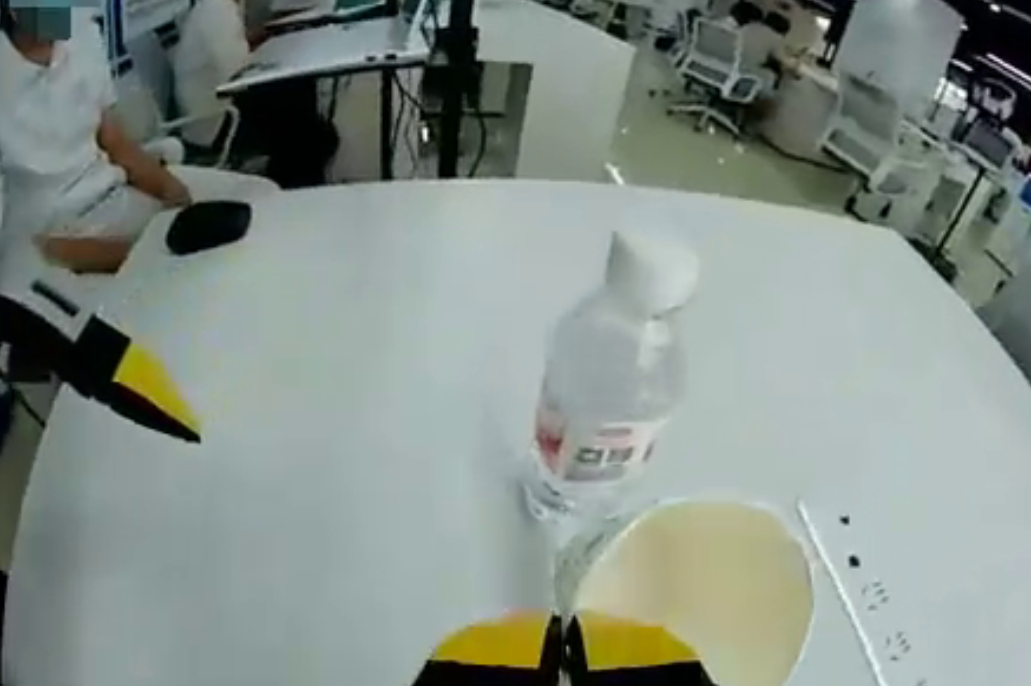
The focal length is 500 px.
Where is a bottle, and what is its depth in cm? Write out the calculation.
Position in the image: (602, 406)
Opposite edges: (546, 363), (683, 385)
Size in the image = √((683 − 546)² + (385 − 363)²) = 139 px
Real size ≈ 6.4 cm
Distance from the camera = focal length × real size / size in the image = 500 × 6.4 / 139 = 23.0 cm
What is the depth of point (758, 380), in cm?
42.1
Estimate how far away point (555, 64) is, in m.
1.76
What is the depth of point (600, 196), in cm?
59.5
